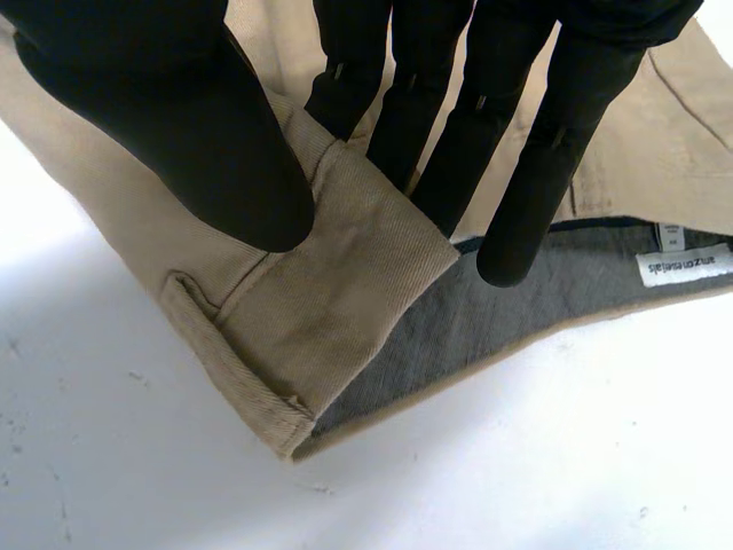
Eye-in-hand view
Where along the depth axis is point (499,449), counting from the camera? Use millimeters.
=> About 165 millimeters.
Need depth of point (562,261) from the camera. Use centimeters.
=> About 20.2 centimeters.
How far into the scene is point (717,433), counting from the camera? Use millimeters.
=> About 212 millimeters.
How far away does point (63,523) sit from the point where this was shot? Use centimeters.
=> About 11.4 centimeters.
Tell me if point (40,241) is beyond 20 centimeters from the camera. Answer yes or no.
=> No.
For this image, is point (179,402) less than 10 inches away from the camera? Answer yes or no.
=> Yes.
